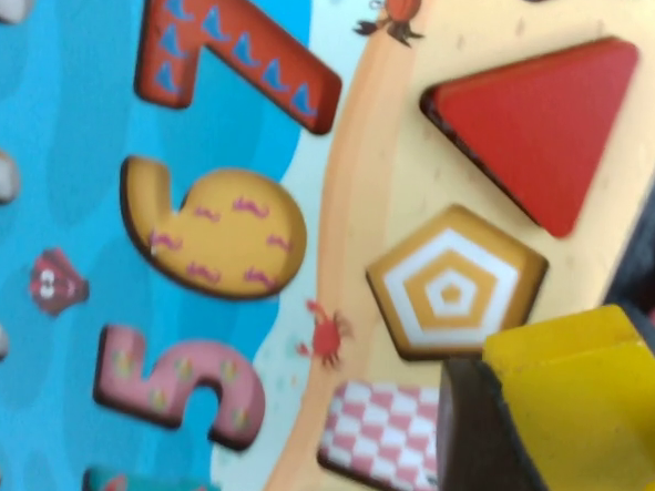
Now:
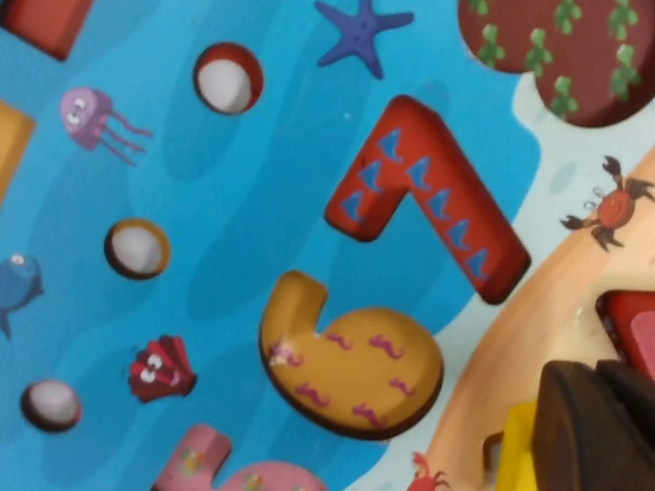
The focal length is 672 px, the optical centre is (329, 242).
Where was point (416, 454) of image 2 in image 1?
[308, 302]
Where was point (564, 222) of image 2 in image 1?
[357, 30]
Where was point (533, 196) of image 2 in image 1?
[318, 13]
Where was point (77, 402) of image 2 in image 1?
[0, 330]
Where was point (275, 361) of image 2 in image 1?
[156, 249]
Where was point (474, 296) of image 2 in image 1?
[302, 132]
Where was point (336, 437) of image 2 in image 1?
[231, 305]
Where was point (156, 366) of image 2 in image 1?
[50, 280]
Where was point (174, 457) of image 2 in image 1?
[99, 359]
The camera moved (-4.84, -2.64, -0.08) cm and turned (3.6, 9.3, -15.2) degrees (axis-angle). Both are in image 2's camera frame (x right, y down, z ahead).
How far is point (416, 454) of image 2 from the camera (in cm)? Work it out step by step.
Match in image 1: (308, 302)
Lens distortion: small
With the camera's turn undone = (308, 302) rotated by (-3.6, -9.3, 15.2) degrees = (177, 324)
Shift in x = 177 - 416 = -239 px
Pixels from centre = 177 - 329 = -152 px
Depth = (focal length × move right - pixels from centre × move ahead) / shift = (672 × (-4.84) - (-152) × (-0.08)) / (-239) = (-3252.48 - 12.16) / (-239) = -3264.64 / (-239) = 13.7 cm
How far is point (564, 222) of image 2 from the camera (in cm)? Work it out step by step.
Match in image 1: (357, 30)
Lens distortion: small
With the camera's turn undone = (357, 30) rotated by (-3.6, -9.3, 15.2) degrees = (298, 75)
Shift in x = 298 - 564 = -266 px
Pixels from centre = 298 - 329 = -31 px
Depth = (focal length × move right - pixels from centre × move ahead) / shift = (672 × (-4.84) - (-31) × (-0.08)) / (-266) = (-3252.48 - 2.48) / (-266) = -3254.96 / (-266) = 12.2 cm
